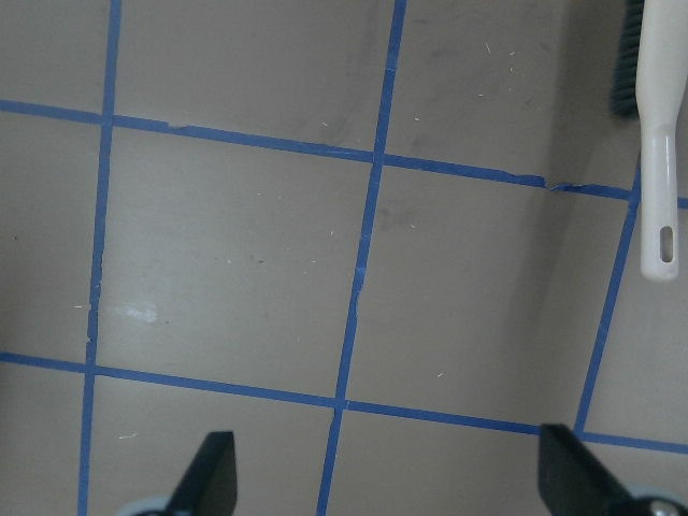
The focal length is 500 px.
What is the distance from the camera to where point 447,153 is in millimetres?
445

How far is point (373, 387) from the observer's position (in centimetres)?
48.4

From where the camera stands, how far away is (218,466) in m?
0.128

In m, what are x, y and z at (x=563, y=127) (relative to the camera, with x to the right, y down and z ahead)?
(0.193, -0.117, 0.440)

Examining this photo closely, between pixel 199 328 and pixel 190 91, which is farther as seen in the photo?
pixel 199 328

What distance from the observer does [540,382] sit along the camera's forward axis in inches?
18.98

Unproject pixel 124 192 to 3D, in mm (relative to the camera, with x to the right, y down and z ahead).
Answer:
(-201, -61, 454)

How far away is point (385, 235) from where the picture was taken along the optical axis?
18.04 inches

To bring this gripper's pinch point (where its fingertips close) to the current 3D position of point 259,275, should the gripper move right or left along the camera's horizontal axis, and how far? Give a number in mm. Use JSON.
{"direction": "left", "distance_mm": 92}

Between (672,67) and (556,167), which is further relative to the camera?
(556,167)

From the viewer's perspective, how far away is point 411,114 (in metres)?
0.439

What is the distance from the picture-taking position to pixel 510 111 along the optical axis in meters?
0.438

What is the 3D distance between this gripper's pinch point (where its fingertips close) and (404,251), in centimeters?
31.0

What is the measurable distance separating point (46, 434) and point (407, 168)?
0.441 meters

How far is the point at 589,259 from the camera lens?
461 mm

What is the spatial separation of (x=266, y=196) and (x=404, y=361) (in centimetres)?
20.4

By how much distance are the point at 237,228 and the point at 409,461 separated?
0.935 feet

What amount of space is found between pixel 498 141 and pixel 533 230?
0.287 feet

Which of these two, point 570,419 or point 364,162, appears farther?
point 570,419

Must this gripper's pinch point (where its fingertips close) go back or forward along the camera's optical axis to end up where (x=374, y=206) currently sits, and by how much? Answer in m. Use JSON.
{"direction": "forward", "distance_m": 0.293}

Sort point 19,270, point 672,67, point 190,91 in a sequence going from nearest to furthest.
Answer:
point 672,67 → point 190,91 → point 19,270

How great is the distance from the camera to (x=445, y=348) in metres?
0.477

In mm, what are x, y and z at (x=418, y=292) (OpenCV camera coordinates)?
(69, 31, 467)

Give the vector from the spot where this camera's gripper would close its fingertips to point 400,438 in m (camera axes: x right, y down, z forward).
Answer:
(0.042, 0.119, 0.333)

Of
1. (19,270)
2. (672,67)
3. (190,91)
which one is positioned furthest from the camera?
(19,270)

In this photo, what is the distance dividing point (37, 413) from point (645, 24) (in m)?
0.642

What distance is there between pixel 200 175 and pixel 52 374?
24.6cm
